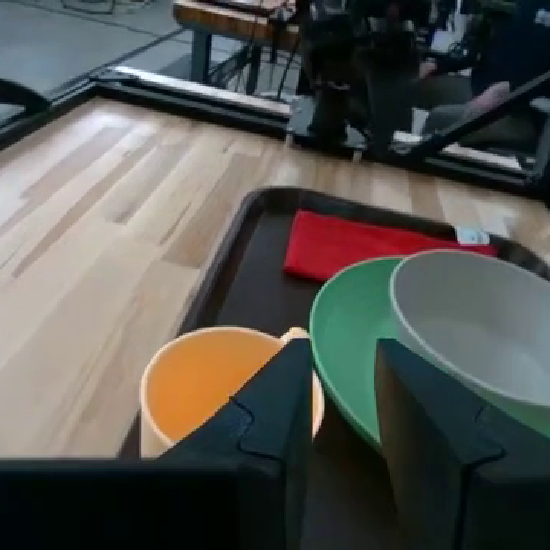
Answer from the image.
The cup @ x=207, y=364 sits 26.6 centimeters from the camera.
Horizontally, the cup @ x=207, y=364 is offset from the gripper to the left.
